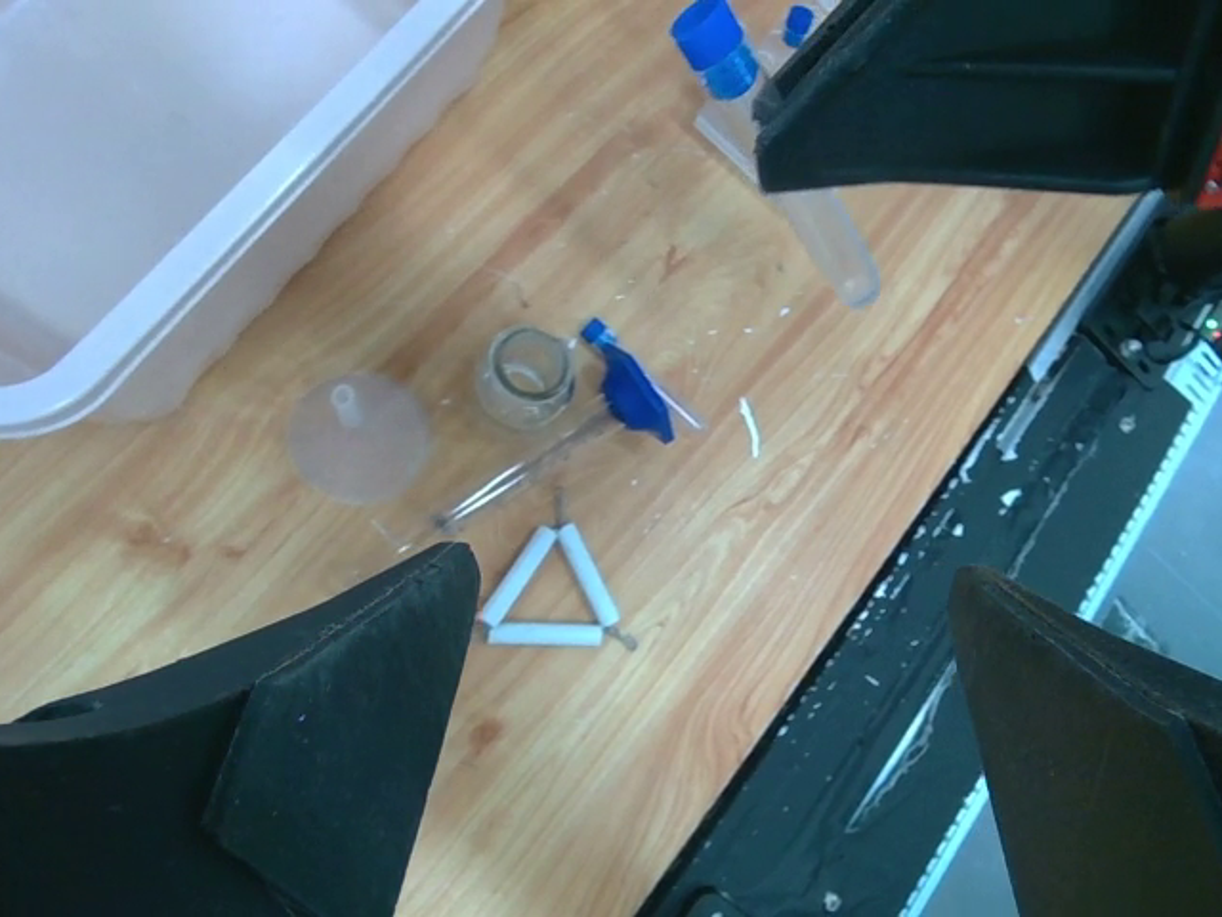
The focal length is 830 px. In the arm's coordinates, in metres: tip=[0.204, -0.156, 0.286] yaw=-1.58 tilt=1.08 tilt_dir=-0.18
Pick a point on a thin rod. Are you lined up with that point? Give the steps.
Thin rod: at (506, 480)
Going straight down, the gripper lands at: (540, 597)
Gap right in the picture ~ -0.020 m
Gap up in the picture ~ 0.057 m
Picture right, in the arm's axes = (cos(yaw), sin(yaw)) = (cos(-1.58), sin(-1.58)) = (-0.009, -1.000)
Picture up, in the arm's axes = (-sin(yaw), cos(yaw)) = (1.000, -0.009)
Move = gap right * picture right + gap up * picture up = -0.020 * (-0.009, -1.000) + 0.057 * (1.000, -0.009) = (0.057, 0.019) m
Goal = tip + move = (0.204, -0.156) + (0.057, 0.019) = (0.261, -0.137) m
Length of the move = sqrt(0.057**2 + 0.019**2) = 0.060 m
Lined up (within 0.02 m)? 0.060 >= 0.02, so no
